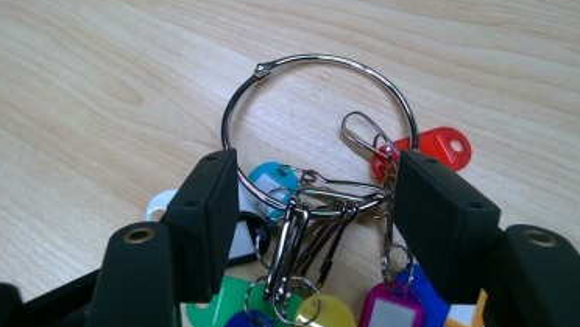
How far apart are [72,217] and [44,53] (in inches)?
3.62

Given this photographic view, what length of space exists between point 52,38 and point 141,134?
8.0 cm

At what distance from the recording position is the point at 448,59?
0.573 ft

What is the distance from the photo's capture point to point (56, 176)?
150mm

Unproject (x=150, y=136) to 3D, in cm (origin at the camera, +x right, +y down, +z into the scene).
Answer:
(-6.5, -1.3, 15.7)

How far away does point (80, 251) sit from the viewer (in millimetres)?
139

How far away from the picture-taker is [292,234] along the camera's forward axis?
12.8 centimetres

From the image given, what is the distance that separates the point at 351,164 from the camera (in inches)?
6.02

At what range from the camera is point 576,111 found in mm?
165

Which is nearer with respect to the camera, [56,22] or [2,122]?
[2,122]

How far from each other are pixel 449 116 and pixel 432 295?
85mm

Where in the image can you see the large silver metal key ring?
(320,123)

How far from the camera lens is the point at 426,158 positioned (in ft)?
0.311

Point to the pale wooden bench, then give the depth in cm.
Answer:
[75,77], 16.9 cm

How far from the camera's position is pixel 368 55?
0.575 ft

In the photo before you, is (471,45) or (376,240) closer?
(376,240)

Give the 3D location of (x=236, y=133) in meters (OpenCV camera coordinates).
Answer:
(-0.025, -0.014, 0.158)

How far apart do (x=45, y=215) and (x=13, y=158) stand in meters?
0.034

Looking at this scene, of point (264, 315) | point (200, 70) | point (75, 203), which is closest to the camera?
point (264, 315)
